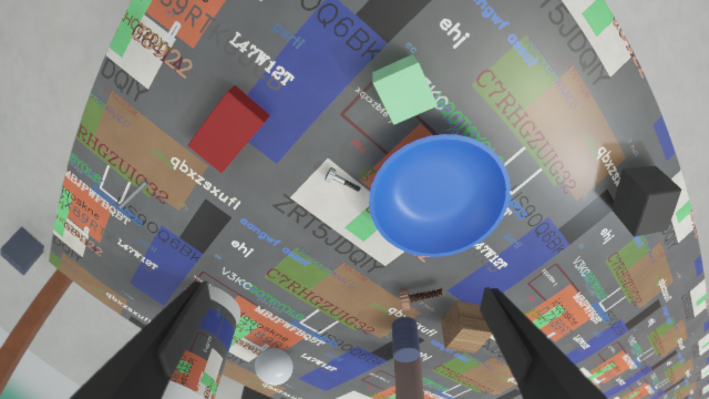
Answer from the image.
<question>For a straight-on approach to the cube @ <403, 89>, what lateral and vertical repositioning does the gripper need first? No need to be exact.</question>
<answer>3 centimeters right; 6 centimeters up.</answer>
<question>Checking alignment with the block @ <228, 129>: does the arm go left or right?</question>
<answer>Left.</answer>
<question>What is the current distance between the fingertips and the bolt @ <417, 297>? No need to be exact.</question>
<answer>20 centimeters.</answer>
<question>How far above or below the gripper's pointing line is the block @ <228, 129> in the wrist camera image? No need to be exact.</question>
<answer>4 centimeters up.</answer>
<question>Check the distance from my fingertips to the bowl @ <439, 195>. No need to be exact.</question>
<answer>15 centimeters.</answer>
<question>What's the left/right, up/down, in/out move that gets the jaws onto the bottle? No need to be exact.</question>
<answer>12 centimeters left; 13 centimeters down; 12 centimeters forward.</answer>
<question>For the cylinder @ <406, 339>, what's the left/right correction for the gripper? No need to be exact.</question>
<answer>5 centimeters right.</answer>
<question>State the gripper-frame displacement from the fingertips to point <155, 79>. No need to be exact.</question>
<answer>13 centimeters left; 7 centimeters up; 13 centimeters forward.</answer>
